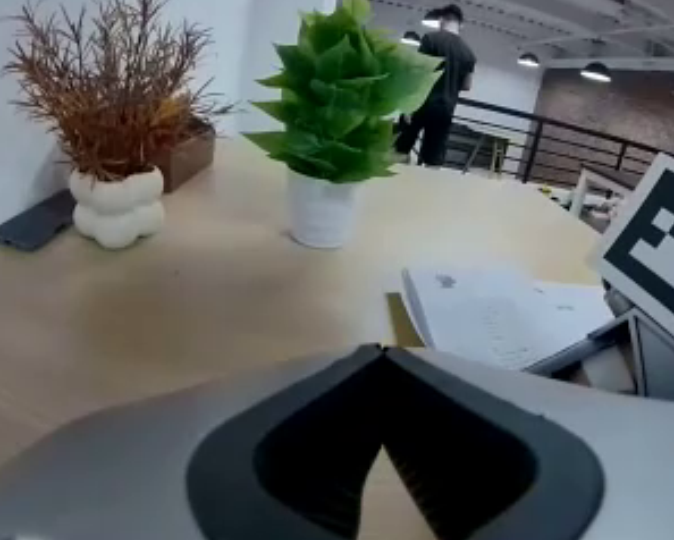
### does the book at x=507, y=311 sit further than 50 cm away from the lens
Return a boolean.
false

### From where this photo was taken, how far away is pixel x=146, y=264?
34.9 cm

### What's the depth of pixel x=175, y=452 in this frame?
6.0 cm

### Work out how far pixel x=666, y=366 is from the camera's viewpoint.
10.7 cm

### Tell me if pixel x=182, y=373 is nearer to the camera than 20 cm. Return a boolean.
false

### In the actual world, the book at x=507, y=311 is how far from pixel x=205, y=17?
94.2 cm

